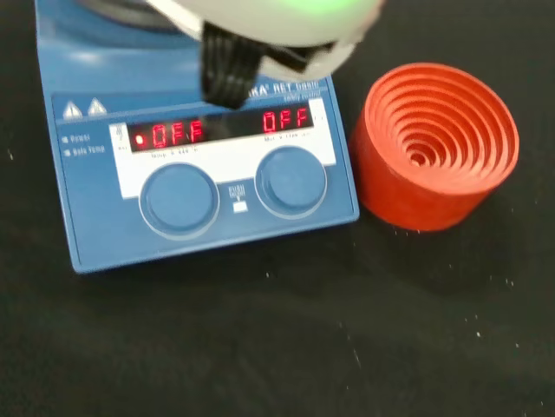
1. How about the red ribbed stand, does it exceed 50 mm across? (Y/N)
Y
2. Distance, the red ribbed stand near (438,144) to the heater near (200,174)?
Roughly 163 mm in a straight line.
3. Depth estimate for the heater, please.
Looks like 286 mm.
